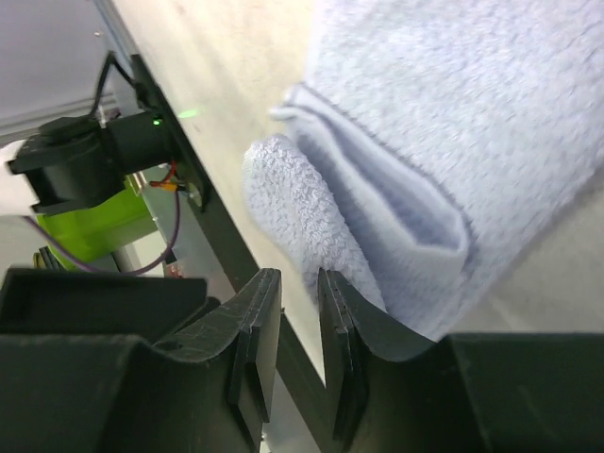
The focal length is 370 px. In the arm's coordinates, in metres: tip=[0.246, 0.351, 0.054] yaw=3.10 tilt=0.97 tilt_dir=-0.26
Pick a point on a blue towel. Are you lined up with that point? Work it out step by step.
Blue towel: at (445, 118)
Spot straight below the gripper: (307, 264)
Offset right in the picture ≈ 0.020 m
Offset up in the picture ≈ 0.060 m
Picture right, in the arm's axes = (cos(yaw), sin(yaw)) = (cos(3.10), sin(3.10)) = (-0.999, 0.042)
Picture up, in the arm's axes = (-sin(yaw), cos(yaw)) = (-0.042, -0.999)
Move = offset right × picture right + offset up × picture up = 0.020 × (-0.999, 0.042) + 0.060 × (-0.042, -0.999) = (-0.023, -0.059) m
Target = tip + move = (0.246, 0.351) + (-0.023, -0.059) = (0.223, 0.292) m
Distance to move = √((-0.023)² + (-0.059)²) = 0.063 m
Lined up (within 0.02 m)? 0.063 ≥ 0.02, so no
